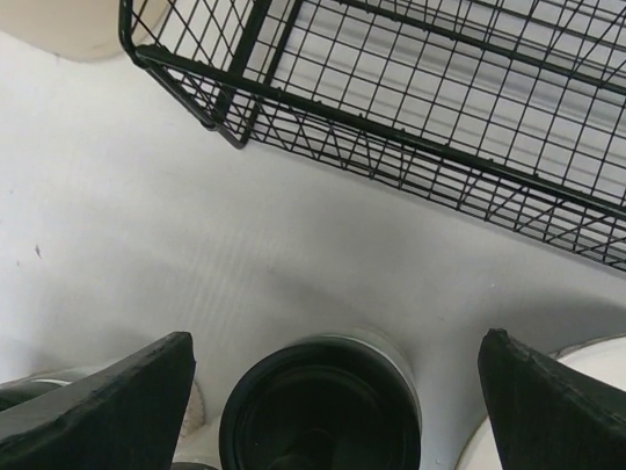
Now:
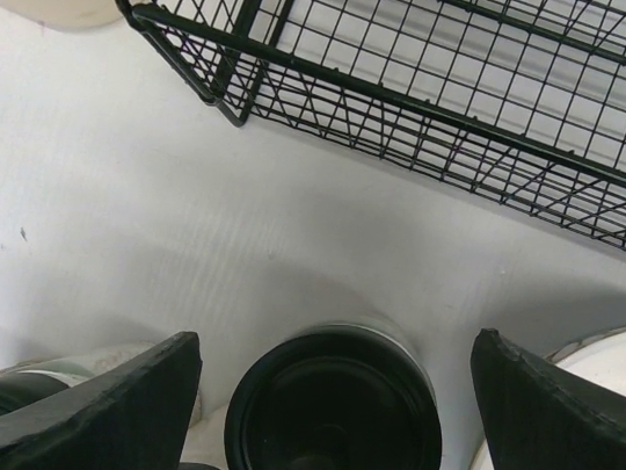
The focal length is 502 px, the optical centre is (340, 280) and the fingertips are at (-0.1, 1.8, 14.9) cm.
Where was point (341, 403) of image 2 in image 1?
[327, 409]
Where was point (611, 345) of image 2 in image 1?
[590, 354]
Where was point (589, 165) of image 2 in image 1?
[566, 192]
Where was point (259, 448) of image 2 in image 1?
[250, 449]
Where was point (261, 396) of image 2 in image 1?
[254, 400]
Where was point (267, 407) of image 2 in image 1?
[258, 411]
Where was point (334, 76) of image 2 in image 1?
[323, 110]
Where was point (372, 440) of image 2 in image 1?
[356, 443]
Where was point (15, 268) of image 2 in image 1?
[30, 283]
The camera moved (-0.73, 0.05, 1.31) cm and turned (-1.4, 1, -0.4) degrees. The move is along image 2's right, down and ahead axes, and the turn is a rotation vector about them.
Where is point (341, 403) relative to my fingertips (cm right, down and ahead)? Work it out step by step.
In image 1: (327, 409)
Lens distortion: small
With the camera's turn undone = (327, 409) rotated by (1.4, -1, 0.4) degrees = (317, 396)
Disparity in x = 317 − 341 = -24 px
Pixels from centre = 317 − 340 = -23 px
Depth = (focal length × move right − pixels from centre × move ahead) ÷ disparity = (502 × (-0.73) − (-23) × 1.31) ÷ (-24) = (-366.46 − (-30.13)) ÷ (-24) = -336.33 ÷ (-24) = 14.0 cm
Right of the camera = (x − centre x) × depth ÷ focal length = (341 − 340) × 14.0 ÷ 502 = 0.0 cm
Down from the camera = (y − centre y) × depth ÷ focal length = (403 − 280) × 14.0 ÷ 502 = 3.4 cm
Offset = (right, down, depth) − fingertips = (0.0, 3.4, 14.0) − (-0.1, 1.8, 14.9) = (0.1, 1.6, -0.9) cm
Between the fingers? yes
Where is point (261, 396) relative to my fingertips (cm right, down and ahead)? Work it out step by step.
In image 1: (254, 400)
Lens distortion: small
With the camera's turn undone = (254, 400) rotated by (1.4, -1, 0.4) degrees = (245, 387)
Disparity in x = 245 − 261 = -16 px
Pixels from centre = 245 − 340 = -95 px
Depth = (focal length × move right − pixels from centre × move ahead) ÷ disparity = (502 × (-0.73) − (-95) × 1.31) ÷ (-16) = (-366.46 − (-124.45)) ÷ (-16) = -242.01 ÷ (-16) = 15.1 cm
Right of the camera = (x − centre x) × depth ÷ focal length = (261 − 340) × 15.1 ÷ 502 = -2.4 cm
Down from the camera = (y − centre y) × depth ÷ focal length = (396 − 280) × 15.1 ÷ 502 = 3.5 cm
Offset = (right, down, depth) − fingertips = (-2.4, 3.5, 15.1) − (-0.1, 1.8, 14.9) = (-2.3, 1.7, 0.2) cm
Between the fingers? maybe
